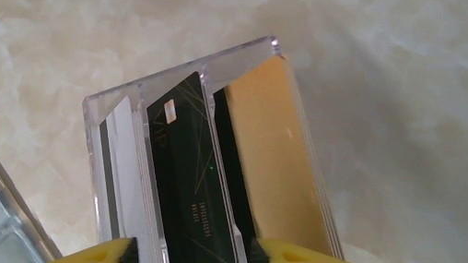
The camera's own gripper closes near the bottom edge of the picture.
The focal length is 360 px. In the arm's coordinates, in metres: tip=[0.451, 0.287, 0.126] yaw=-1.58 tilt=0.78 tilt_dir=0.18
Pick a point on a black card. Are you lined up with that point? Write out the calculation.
Black card: at (203, 257)
Spot straight below the gripper: (220, 248)
Offset right in the image ≈ -0.009 m
Offset up in the image ≈ -0.004 m
Image right, in the arm's axes = (cos(yaw), sin(yaw)) = (cos(-1.58), sin(-1.58)) = (-0.009, -1.000)
Image up, in the arm's axes = (-sin(yaw), cos(yaw)) = (1.000, -0.009)
Move = offset right · image right + offset up · image up = -0.009 · (-0.009, -1.000) + (-0.004) · (1.000, -0.009) = (-0.004, 0.009) m
New position = tip + move = (0.451, 0.287) + (-0.004, 0.009) = (0.447, 0.296) m
Distance to move = √((-0.004)² + 0.009²) = 0.010 m
Lined up (within 0.02 m)? 0.010 < 0.02, so yes
